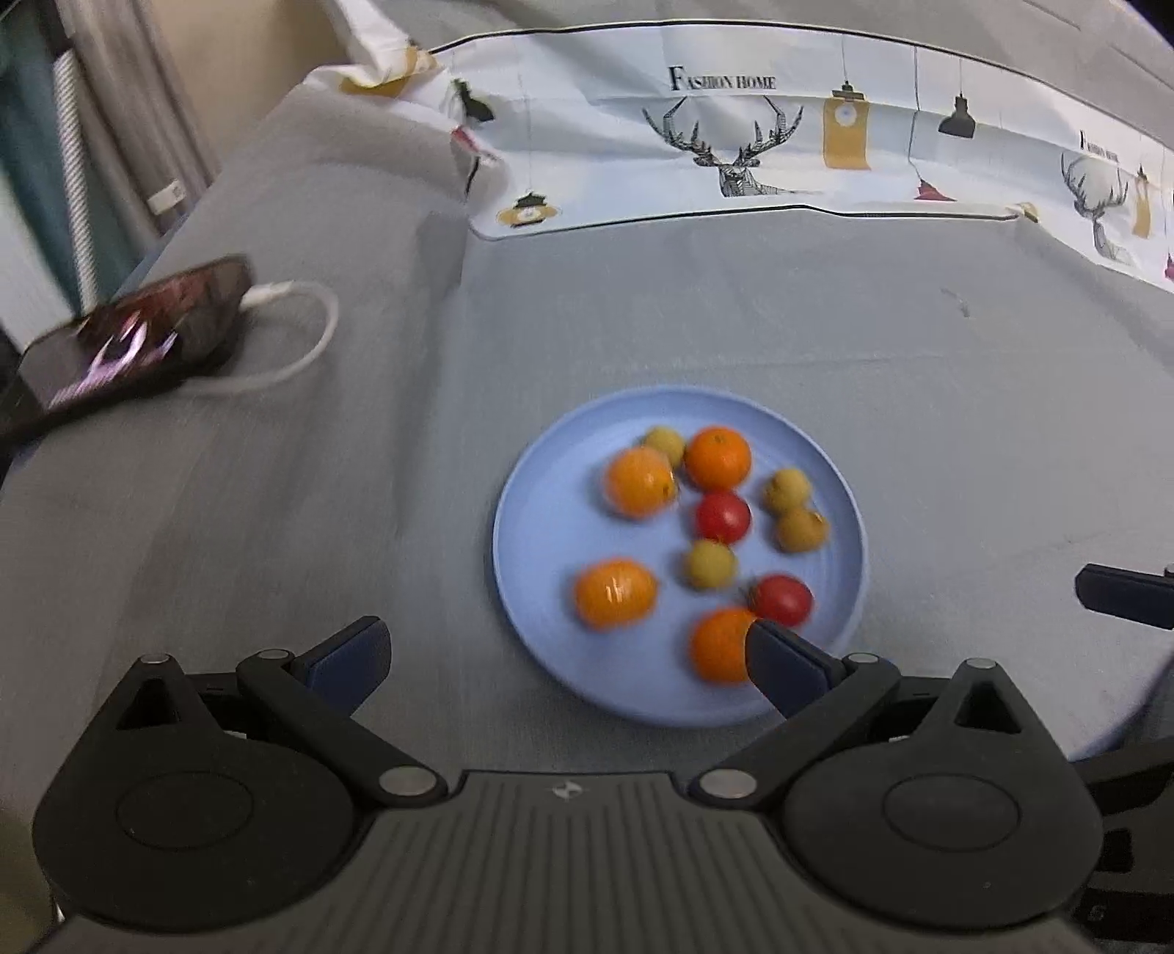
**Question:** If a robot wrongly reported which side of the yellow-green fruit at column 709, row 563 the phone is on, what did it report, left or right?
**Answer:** right

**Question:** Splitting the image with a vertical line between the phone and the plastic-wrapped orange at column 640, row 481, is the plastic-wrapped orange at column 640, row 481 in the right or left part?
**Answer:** right

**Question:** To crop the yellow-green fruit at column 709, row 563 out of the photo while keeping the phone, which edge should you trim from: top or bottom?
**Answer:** bottom

